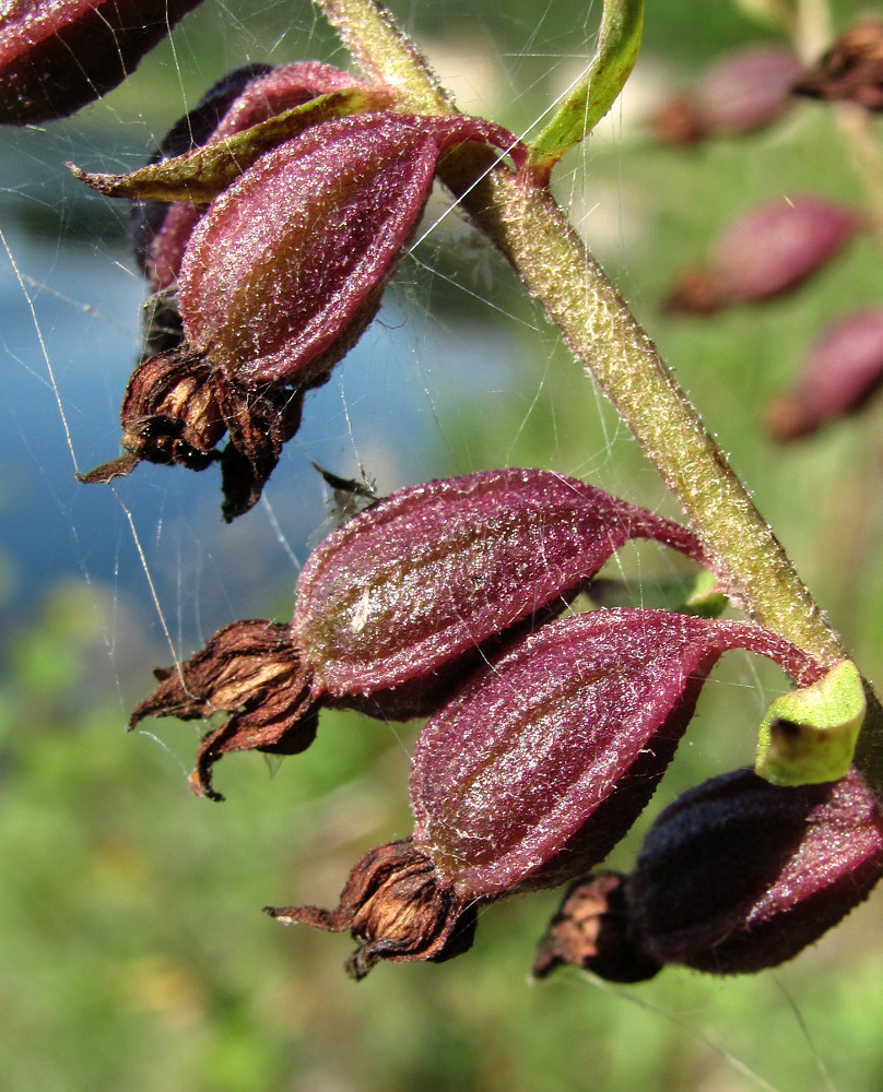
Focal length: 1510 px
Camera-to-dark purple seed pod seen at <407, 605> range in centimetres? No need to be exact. 4
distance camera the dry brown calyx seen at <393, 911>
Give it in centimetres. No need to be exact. 4
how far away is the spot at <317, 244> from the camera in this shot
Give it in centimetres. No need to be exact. 4
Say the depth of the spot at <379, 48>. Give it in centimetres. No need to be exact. 4
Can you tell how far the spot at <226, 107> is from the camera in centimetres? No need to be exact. 5
